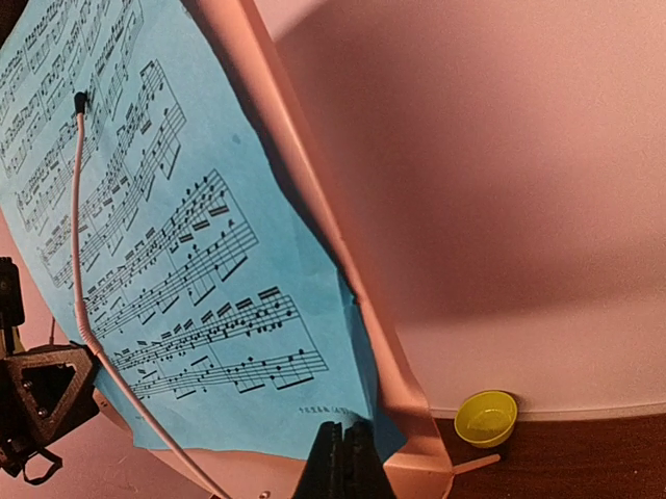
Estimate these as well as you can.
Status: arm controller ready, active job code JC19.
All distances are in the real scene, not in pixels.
> What's the straight distance from the point at [114, 462] over to the point at [494, 239]?
890mm
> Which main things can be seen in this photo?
Sheet music, a stand, a cable, a bowl, a wall and gripper parts
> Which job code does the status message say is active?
JC19
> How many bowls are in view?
One
> Q: distance between the small lime-green bowl seen at [487, 417] and the larger blue sheet seen at [186, 260]?
635mm
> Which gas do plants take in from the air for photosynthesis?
Plants take in carbon dioxide for photosynthesis.
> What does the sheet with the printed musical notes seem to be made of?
It seems to be made of paper.
> Which one is more in the foreground, the small lime-green bowl seen at [487, 417] or the larger blue sheet seen at [186, 260]?
The larger blue sheet
